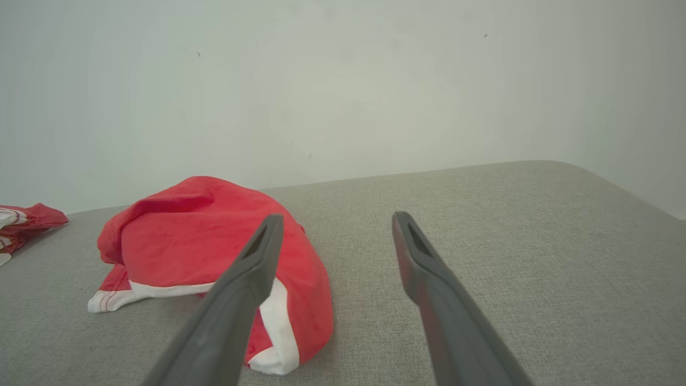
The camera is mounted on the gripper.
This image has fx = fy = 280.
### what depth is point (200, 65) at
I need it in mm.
Roughly 581 millimetres.

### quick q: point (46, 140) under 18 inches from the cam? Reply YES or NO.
NO

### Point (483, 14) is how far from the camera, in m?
0.517 metres or so.

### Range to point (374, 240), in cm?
That's 30.7 centimetres.

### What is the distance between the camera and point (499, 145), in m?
It's roughly 0.629 metres from the lens.

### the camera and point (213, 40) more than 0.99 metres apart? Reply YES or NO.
NO

